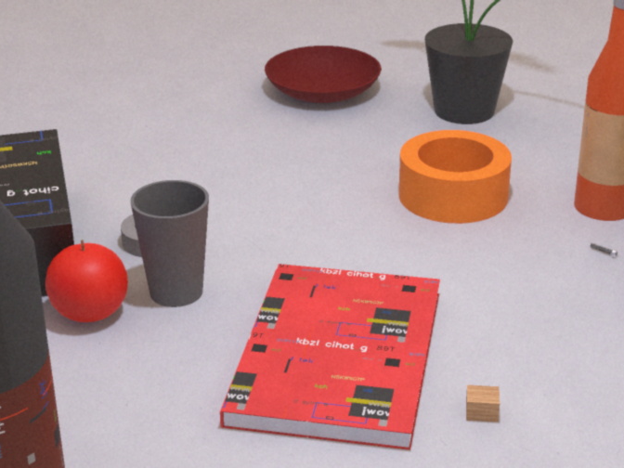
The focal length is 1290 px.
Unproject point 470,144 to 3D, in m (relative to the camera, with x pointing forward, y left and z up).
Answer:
(1.328, -0.163, 0.092)

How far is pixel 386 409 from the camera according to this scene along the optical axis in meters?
0.997

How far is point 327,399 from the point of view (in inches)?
39.68

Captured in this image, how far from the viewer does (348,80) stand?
1561 millimetres

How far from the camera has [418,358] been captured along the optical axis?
105.3 centimetres

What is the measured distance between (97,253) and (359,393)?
0.263 metres

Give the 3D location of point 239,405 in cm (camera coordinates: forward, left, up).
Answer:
(100.2, 5.7, -13.3)

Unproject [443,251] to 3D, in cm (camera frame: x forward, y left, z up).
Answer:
(122.9, -12.5, -1.6)

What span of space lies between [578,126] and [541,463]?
58.6cm

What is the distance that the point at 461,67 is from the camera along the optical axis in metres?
1.417

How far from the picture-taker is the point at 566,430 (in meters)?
1.001

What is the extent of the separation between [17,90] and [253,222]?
0.437 m

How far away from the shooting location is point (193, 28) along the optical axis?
1721mm

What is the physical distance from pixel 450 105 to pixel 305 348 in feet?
1.588

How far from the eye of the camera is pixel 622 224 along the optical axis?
1.271 m

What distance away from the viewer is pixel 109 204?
4.300ft
